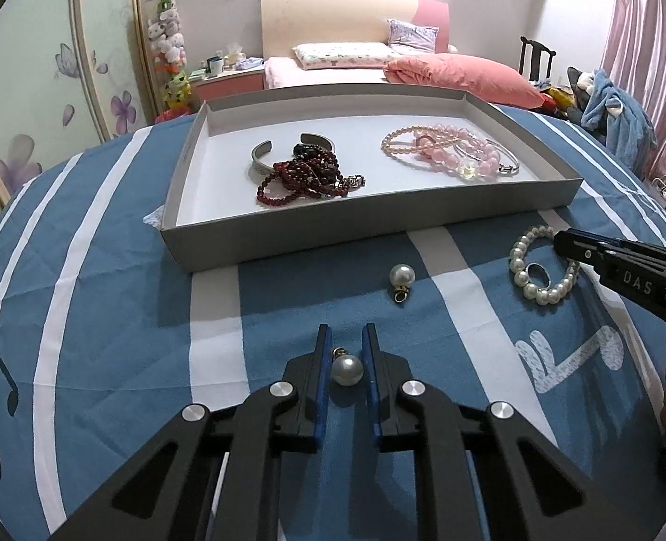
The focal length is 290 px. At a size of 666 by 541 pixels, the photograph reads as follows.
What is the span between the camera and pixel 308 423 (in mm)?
70

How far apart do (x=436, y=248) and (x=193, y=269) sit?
14.5 cm

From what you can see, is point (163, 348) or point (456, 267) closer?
point (163, 348)

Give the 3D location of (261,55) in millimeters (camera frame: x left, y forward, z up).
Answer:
(547, 1622, 1551)

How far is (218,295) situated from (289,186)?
89 mm

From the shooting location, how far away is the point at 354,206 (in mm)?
144

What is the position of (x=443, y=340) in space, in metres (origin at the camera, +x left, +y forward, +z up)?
(-0.054, 0.131, -0.035)

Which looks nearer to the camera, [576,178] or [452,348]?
[452,348]

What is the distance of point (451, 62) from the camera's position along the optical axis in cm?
97.3

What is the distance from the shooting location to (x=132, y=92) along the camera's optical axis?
1250 mm

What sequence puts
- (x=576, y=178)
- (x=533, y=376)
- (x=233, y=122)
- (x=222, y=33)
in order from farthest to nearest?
(x=222, y=33)
(x=233, y=122)
(x=576, y=178)
(x=533, y=376)

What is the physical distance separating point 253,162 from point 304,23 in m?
2.075

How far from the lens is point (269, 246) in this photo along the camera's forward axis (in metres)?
0.152

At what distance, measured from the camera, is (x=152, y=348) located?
12.4 cm

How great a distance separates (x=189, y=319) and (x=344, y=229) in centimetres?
9.6

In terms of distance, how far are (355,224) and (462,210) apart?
73 millimetres

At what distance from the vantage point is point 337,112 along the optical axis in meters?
0.285

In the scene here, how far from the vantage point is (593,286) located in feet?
0.491

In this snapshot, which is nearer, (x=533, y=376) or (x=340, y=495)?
(x=340, y=495)

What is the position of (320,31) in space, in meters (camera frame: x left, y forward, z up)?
(0.112, 1.535, 1.702)

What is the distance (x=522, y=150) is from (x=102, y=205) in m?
0.430

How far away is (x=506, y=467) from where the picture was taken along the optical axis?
0.044 meters

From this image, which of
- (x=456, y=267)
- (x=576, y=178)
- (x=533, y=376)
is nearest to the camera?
(x=533, y=376)
